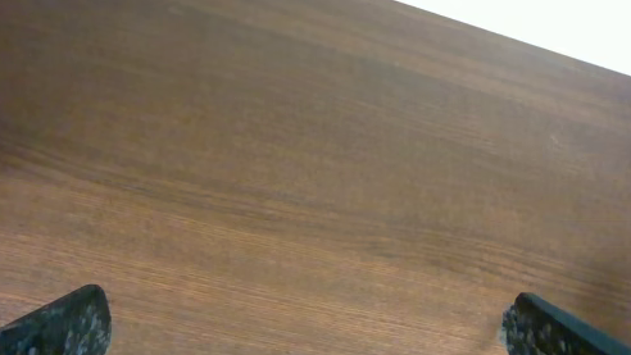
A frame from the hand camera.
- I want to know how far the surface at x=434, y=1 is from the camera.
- 63.3 cm
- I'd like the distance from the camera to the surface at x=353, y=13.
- 59.5 cm
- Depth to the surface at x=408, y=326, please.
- 38.3 cm
